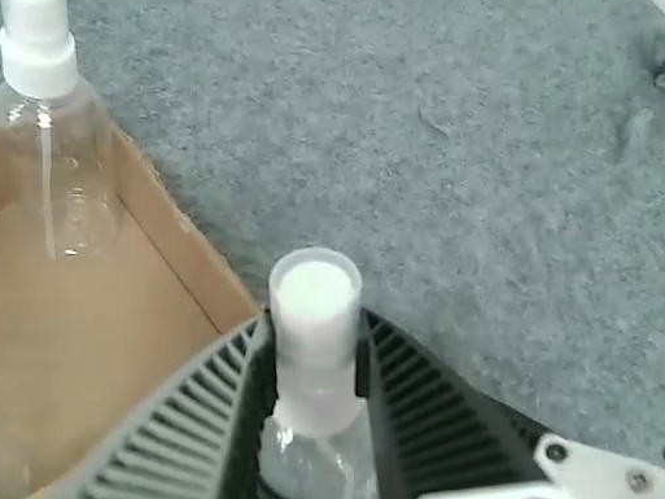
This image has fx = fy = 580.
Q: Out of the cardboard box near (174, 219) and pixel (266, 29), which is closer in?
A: the cardboard box near (174, 219)
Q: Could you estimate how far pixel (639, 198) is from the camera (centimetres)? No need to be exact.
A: 42 centimetres
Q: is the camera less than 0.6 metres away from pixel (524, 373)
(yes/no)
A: yes
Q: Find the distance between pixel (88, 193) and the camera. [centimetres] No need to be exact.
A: 30 centimetres
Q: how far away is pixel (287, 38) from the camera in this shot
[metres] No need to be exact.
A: 0.42 metres
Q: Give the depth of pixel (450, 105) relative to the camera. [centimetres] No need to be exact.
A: 43 centimetres
